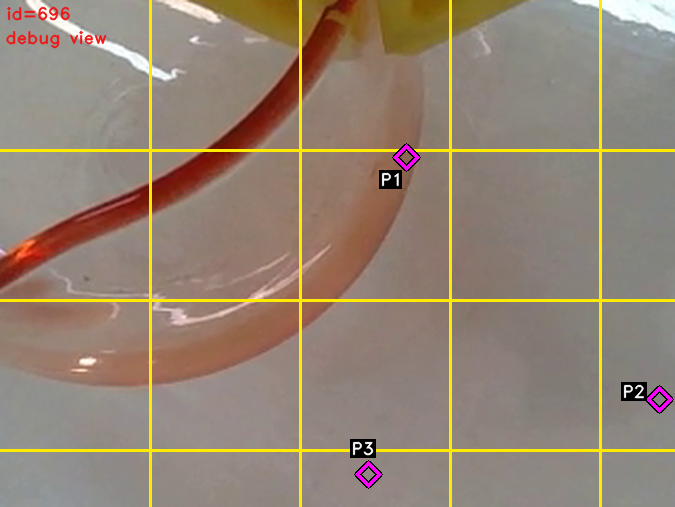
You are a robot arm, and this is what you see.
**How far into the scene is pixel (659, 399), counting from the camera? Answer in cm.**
16.3cm.

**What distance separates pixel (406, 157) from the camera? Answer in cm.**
18.5cm.

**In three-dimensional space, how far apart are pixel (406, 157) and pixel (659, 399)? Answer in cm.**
7.5cm.

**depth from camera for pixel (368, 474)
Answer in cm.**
17.9cm.

